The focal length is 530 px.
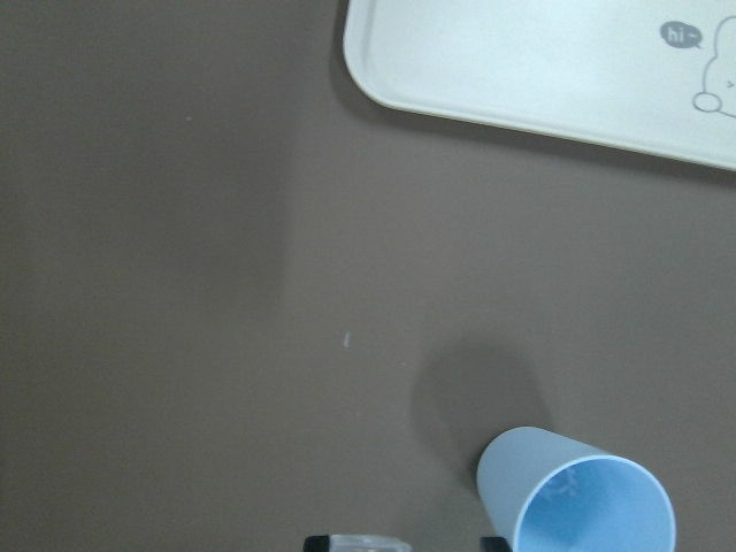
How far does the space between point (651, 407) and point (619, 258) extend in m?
0.094

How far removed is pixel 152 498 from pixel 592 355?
264mm

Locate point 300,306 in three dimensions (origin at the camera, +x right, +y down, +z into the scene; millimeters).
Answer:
(-38, 15, 300)

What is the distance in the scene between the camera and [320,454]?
0.301 metres

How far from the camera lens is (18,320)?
0.283 meters

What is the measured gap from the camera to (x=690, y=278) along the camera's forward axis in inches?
12.92

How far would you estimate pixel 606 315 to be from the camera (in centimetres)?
32.2

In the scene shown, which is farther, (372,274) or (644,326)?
(644,326)

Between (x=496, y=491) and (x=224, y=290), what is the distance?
0.177 m

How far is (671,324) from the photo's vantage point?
12.86 inches

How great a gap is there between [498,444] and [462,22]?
0.795 ft

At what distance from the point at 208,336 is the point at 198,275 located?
0.111ft

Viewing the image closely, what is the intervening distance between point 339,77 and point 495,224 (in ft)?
0.402

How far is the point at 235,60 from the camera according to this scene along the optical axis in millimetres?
295

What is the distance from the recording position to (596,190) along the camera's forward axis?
0.320m

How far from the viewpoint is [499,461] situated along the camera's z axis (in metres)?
0.281

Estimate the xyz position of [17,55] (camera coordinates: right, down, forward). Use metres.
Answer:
(-0.187, -0.119, 0.282)

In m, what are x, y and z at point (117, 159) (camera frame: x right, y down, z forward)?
(-0.135, -0.065, 0.288)

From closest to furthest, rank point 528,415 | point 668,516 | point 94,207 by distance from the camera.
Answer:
point 668,516 < point 94,207 < point 528,415

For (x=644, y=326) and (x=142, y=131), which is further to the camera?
(x=644, y=326)

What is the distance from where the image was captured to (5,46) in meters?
0.282

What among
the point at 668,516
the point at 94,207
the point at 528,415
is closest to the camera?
the point at 668,516

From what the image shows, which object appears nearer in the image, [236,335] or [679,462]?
[236,335]
